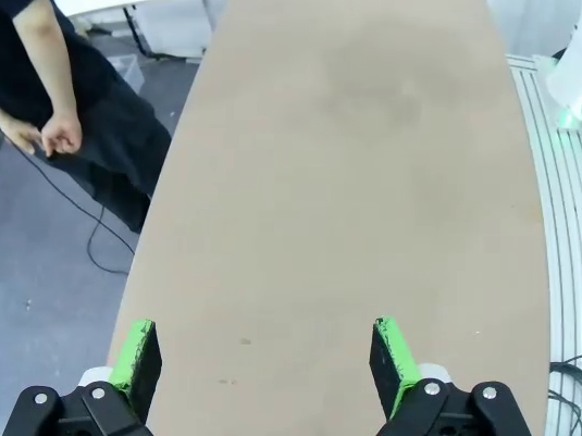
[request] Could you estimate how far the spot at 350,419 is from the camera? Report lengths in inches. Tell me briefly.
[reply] Somewhere near 14.3 inches.
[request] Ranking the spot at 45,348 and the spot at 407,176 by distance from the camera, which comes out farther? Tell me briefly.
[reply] Farther: the spot at 45,348
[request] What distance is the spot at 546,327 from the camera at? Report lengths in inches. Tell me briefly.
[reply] It's about 14.8 inches away.
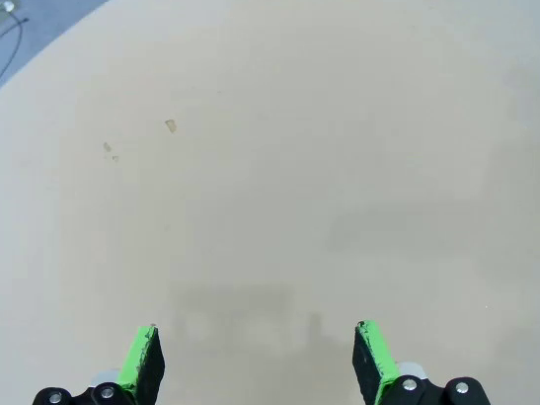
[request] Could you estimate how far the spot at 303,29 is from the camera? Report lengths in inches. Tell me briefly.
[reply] Somewhere near 11.5 inches.
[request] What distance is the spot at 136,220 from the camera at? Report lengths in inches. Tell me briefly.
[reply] It's about 10.8 inches away.
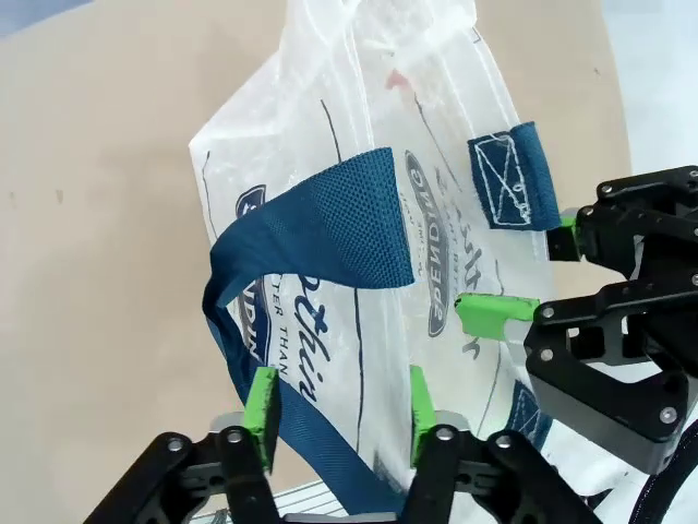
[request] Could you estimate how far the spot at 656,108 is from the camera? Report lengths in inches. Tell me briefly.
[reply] Somewhere near 21.6 inches.
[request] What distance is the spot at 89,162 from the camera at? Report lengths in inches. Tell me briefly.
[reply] It's about 12.2 inches away.
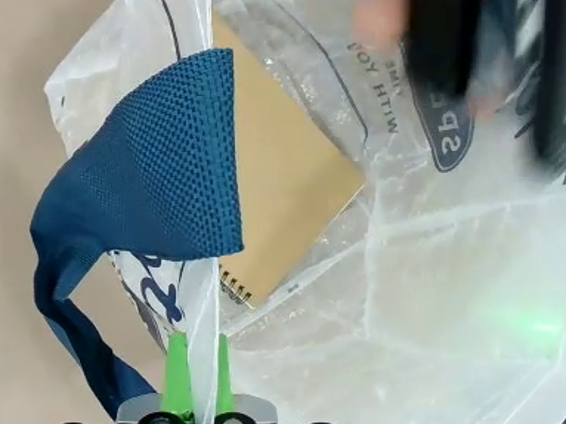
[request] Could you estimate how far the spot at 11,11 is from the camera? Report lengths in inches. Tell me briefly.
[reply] Somewhere near 13.4 inches.
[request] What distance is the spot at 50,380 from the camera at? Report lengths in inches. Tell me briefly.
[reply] It's about 14.2 inches away.
